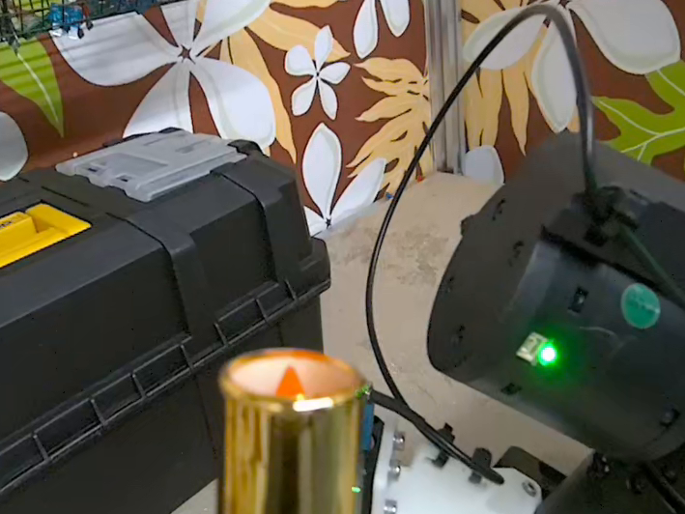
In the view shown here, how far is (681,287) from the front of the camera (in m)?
0.162

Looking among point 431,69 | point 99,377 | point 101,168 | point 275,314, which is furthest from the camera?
point 431,69

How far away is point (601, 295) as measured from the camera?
16.1cm

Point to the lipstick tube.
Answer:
(285, 476)

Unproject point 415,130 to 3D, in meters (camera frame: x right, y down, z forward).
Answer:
(0.095, -0.159, 0.901)

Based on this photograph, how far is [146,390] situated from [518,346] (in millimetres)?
249

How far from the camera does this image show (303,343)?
0.454 metres

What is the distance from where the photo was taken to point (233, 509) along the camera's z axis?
0.227 feet

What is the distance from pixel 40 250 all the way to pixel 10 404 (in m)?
0.075

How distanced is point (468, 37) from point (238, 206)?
0.585 m

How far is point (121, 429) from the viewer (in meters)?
0.351

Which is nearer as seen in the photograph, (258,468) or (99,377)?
(258,468)

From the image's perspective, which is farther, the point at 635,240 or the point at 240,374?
the point at 635,240

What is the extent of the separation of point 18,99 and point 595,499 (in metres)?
0.502

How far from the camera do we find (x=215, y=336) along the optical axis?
0.383 m

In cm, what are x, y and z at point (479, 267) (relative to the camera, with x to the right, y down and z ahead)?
(3.8, 0.3, 19.0)

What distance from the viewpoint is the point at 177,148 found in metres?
0.451

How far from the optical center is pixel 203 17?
0.627 meters
